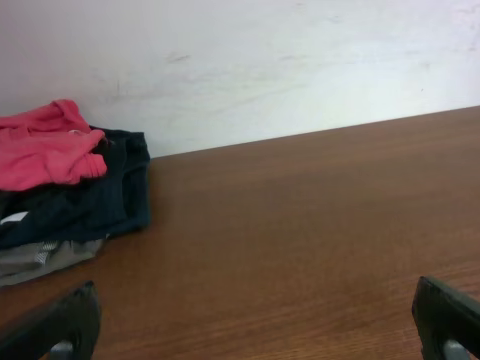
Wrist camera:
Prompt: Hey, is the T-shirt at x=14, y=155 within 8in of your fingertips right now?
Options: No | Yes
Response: No

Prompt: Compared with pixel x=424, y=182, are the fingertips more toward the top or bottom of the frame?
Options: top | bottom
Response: bottom

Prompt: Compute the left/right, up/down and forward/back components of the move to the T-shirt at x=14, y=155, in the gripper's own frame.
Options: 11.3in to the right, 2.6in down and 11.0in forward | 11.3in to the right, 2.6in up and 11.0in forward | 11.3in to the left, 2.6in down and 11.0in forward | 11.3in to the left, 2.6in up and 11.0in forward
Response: 11.3in to the left, 2.6in down and 11.0in forward

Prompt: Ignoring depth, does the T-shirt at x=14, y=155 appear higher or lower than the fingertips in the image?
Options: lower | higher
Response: higher

